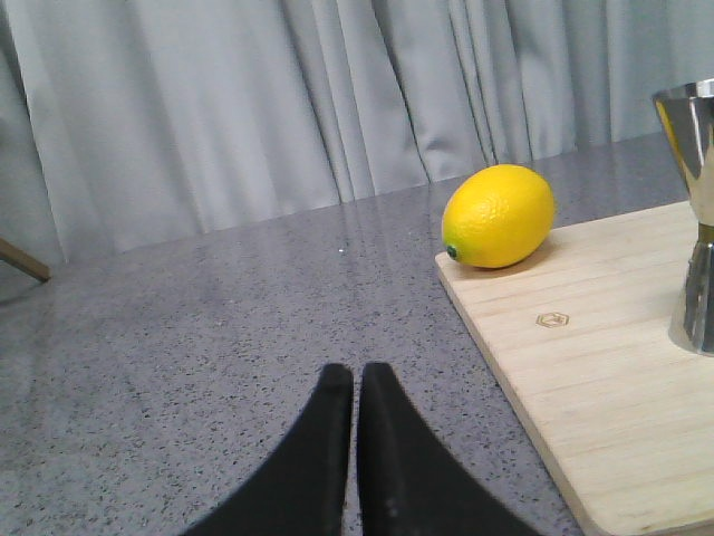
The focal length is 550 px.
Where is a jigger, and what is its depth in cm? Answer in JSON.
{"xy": [685, 106], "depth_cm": 21.7}
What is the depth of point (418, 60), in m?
0.70
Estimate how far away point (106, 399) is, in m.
0.36
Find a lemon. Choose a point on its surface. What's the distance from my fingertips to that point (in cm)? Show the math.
Where the fingertips would meet: at (355, 401), depth ≈ 11.6 cm
Lemon: at (499, 214), depth ≈ 35.4 cm
Forward = object depth - fingertip depth = 35.4 - 11.6 = 23.8 cm
Right of the fingertips ≈ 9.2 cm
Down from the fingertips ≈ -5.3 cm
Distance = sqrt(forward^2 + right^2 + down^2) = sqrt(23.8^2 + 9.2^2 + (-5.3)^2) = 26.1 cm
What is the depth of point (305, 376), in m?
0.33
